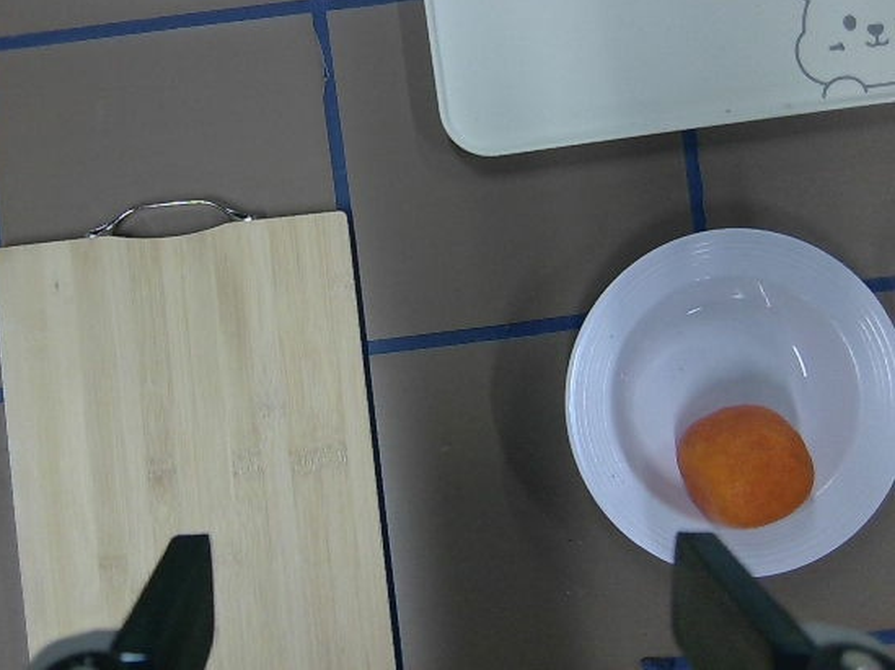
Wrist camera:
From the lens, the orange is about 45 centimetres away.
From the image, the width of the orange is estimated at 7 centimetres.
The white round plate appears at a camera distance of 50 centimetres.
